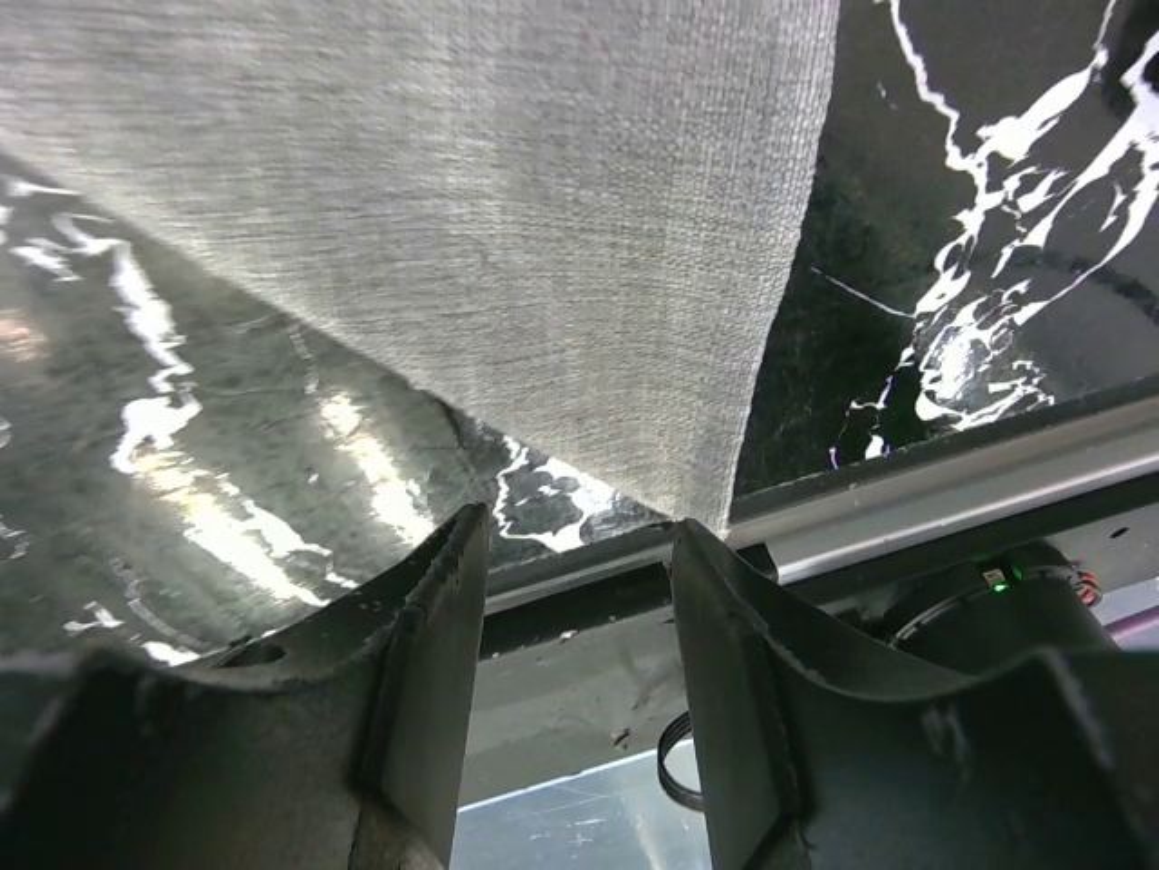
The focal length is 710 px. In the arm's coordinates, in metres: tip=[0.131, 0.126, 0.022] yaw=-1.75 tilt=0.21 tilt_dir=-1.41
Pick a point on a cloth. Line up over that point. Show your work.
Cloth: at (533, 200)
Spot straight below the gripper: (562, 471)
Offset right in the image ≈ -0.003 m
Offset up in the image ≈ 0.067 m
Image right, in the arm's axes = (cos(yaw), sin(yaw)) = (cos(-1.75), sin(-1.75)) = (-0.178, -0.984)
Image up, in the arm's axes = (-sin(yaw), cos(yaw)) = (0.984, -0.178)
Move = offset right × image right + offset up × image up = -0.003 × (-0.178, -0.984) + 0.067 × (0.984, -0.178) = (0.066, -0.009) m
Goal = tip + move = (0.131, 0.126) + (0.066, -0.009) = (0.197, 0.117) m
Length of the move = √(0.066² + (-0.009)²) = 0.067 m
Lined up to begin with (within 0.02 m)? 0.067 ≥ 0.02, so no
